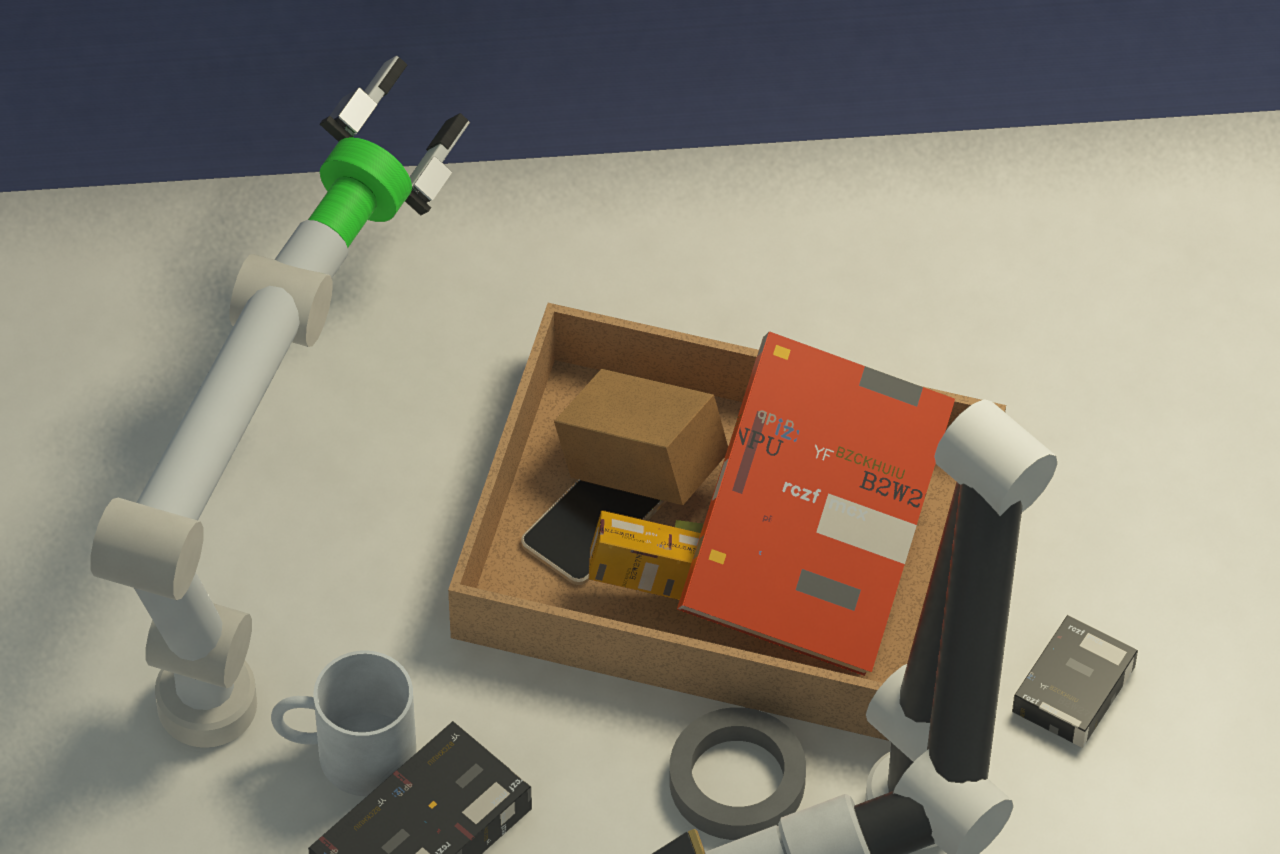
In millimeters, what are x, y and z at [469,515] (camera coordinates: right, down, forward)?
(-144, 75, 4288)

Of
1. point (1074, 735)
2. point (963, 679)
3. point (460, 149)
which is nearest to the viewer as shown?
point (963, 679)

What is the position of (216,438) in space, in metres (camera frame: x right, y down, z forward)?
(-0.332, 0.009, 3.981)

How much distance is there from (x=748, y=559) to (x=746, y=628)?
5.6 cm

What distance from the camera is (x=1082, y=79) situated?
14.673 feet

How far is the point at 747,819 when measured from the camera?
13.438 feet

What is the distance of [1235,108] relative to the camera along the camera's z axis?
4.526m

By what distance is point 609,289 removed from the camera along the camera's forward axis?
14.502ft

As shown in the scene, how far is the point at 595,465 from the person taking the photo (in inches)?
167.72

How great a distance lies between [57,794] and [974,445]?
86.6 centimetres

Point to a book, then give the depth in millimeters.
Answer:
[816,504], 4169 millimeters

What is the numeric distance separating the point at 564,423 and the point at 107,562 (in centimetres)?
53.8

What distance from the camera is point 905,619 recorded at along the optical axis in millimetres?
4228

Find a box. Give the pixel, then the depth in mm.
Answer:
(642, 436), 4208 mm

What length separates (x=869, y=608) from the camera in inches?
163.83

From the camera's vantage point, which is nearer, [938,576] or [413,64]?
[938,576]

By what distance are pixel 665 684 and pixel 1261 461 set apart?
0.557 metres

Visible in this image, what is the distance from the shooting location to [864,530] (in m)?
4.173
